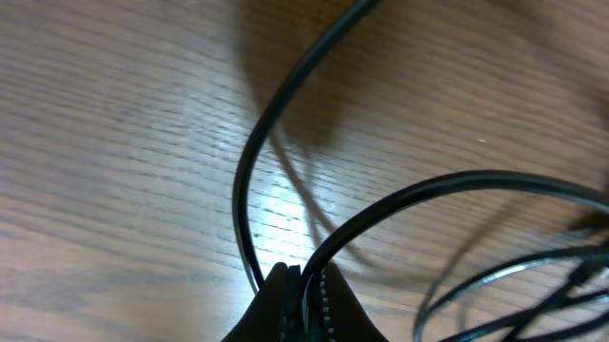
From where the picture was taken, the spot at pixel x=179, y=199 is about 5.1 in away.
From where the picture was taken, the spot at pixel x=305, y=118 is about 4.5 in away.
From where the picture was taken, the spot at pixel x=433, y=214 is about 5.3 in away.
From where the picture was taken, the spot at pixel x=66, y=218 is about 5.2 in away.
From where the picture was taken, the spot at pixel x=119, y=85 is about 4.2 in away.
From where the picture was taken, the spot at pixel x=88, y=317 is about 6.3 in away.
